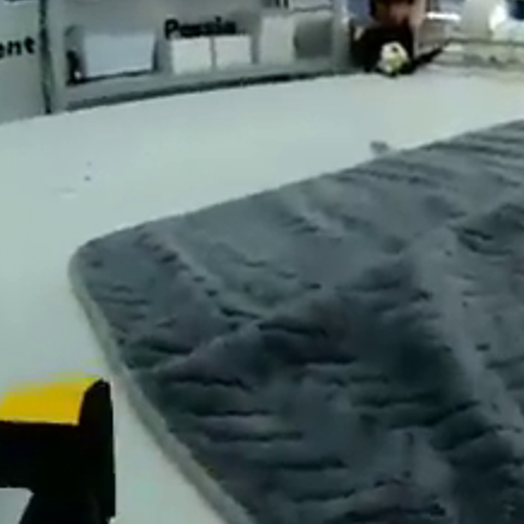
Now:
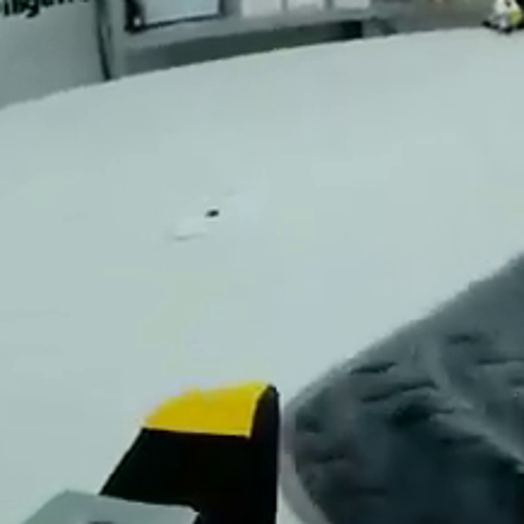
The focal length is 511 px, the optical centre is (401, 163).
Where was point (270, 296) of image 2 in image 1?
[105, 209]
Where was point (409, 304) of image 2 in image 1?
[179, 210]
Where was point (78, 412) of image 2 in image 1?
out of view
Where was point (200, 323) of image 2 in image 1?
[62, 220]
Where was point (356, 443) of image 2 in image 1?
[110, 249]
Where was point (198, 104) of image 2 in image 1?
[105, 127]
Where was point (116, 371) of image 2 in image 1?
[10, 238]
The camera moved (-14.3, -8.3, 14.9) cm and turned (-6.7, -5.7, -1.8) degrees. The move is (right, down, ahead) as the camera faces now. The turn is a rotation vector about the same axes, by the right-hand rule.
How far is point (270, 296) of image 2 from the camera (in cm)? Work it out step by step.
Match in image 1: (105, 209)
Lens distortion: too large to triangulate
Estimated depth ≈ 25.4 cm
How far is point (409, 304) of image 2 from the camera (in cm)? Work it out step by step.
Match in image 1: (179, 210)
Lens distortion: too large to triangulate
Estimated depth ≈ 24.9 cm
